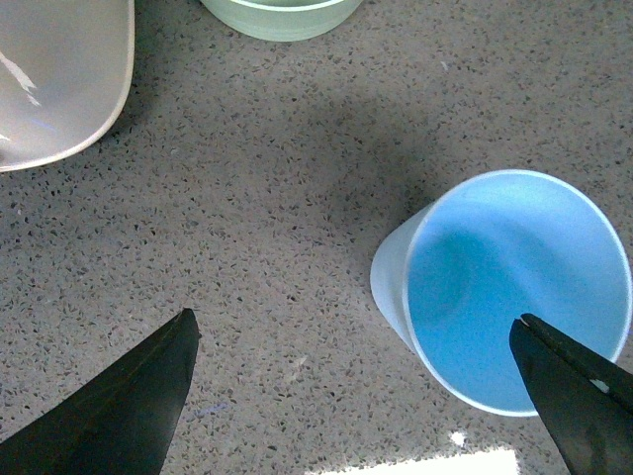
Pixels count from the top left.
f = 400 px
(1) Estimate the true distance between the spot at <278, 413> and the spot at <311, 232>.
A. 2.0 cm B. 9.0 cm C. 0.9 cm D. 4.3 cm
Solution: B
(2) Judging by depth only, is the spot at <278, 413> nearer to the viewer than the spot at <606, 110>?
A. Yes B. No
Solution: A
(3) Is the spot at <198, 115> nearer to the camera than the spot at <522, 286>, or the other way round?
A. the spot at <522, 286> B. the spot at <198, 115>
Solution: A
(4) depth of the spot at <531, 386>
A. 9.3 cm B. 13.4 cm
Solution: A
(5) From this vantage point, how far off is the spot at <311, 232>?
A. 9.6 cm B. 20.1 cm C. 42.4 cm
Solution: B
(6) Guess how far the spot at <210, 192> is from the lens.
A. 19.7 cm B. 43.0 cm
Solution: A
